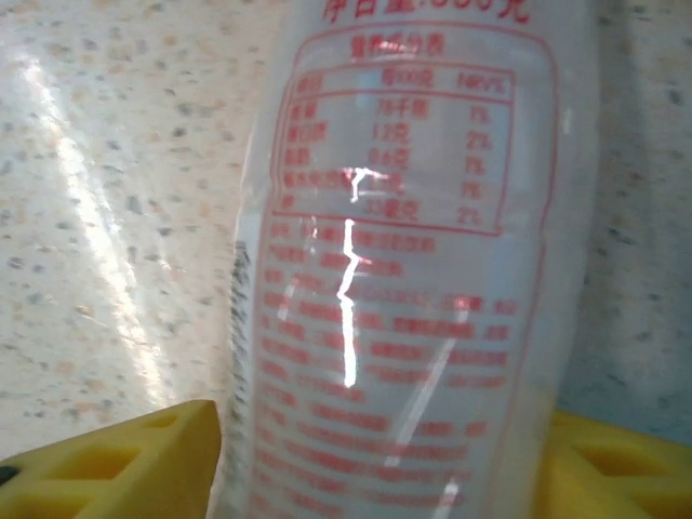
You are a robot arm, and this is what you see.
pixel (422, 134) depth from viewpoint = 6.5 cm
pixel (346, 454) distance from viewpoint = 6.4 cm
pixel (453, 409) camera distance = 6.3 cm
depth at pixel (609, 444) = 7.0 cm
pixel (572, 410) → pixel (453, 409) length = 6.1 cm
pixel (572, 410) or pixel (509, 482) nearer camera = pixel (509, 482)
pixel (89, 136) distance to camera = 10.1 cm
